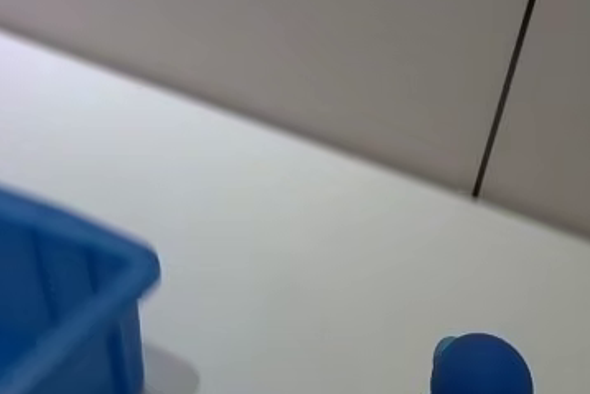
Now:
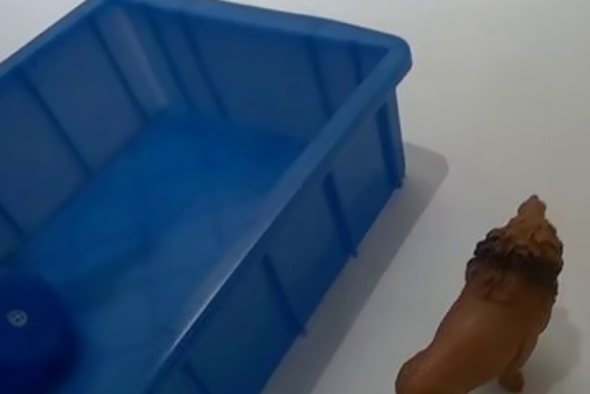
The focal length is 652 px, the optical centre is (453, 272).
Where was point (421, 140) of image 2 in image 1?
[172, 346]
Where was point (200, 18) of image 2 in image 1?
out of view
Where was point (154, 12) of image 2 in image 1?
out of view
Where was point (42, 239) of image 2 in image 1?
out of view
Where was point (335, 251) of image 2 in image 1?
out of view
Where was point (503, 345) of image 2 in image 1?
out of view
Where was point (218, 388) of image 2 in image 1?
out of view
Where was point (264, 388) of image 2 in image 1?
out of view
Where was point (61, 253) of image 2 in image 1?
out of view
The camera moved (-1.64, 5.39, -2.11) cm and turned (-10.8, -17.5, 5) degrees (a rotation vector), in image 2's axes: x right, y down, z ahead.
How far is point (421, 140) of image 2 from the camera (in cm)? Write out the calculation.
Match in image 1: (172, 346)
Lens distortion: small
Without the rotation = (172, 346) rotated by (10.8, 17.5, -5) degrees = (389, 235)
Parallax in y = 235 - 140 = 95 px
Pixels from centre = 235 - 272 = -37 px
Depth = (focal length × move down - pixels from centre × move ahead) / parallax = (652 × 5.39 - (-37) × (-2.11)) / 95 = (3514.28 - 78.07) / 95 = 3436.21 / 95 = 36.2 cm
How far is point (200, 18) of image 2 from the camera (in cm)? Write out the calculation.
Match in image 1: out of view, so can't triangulate
Estimated depth ≈ 31.9 cm
